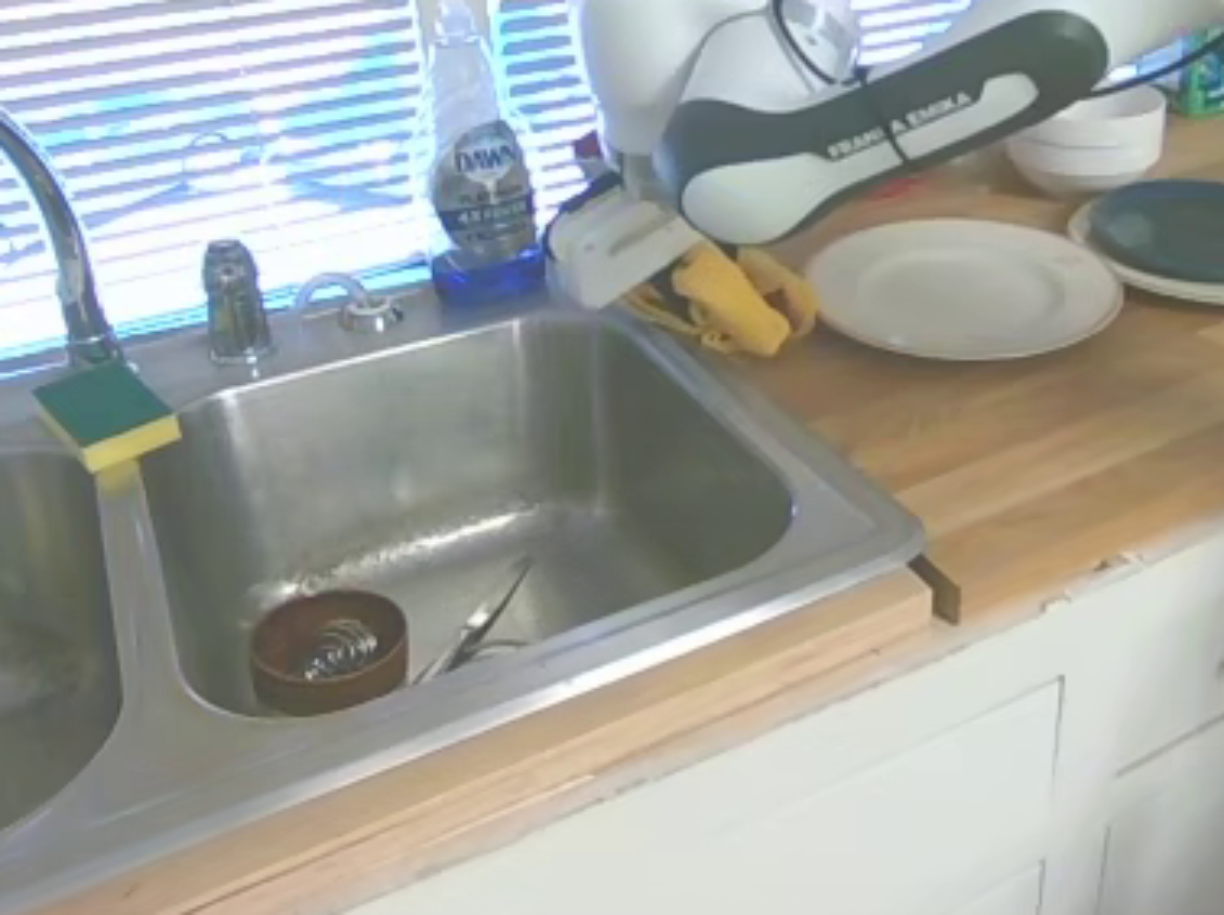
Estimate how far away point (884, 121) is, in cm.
66.4
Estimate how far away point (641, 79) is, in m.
0.775
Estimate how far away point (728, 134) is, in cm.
69.3
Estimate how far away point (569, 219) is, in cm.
85.9
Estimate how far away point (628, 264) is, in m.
0.904
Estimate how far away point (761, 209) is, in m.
0.711
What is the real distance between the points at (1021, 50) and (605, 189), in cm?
33.2
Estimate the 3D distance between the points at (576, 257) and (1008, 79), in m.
0.345
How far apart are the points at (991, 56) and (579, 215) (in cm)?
33.5
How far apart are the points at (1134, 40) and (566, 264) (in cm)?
41.0
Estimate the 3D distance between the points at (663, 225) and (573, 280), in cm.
7.5
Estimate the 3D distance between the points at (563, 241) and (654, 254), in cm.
7.6
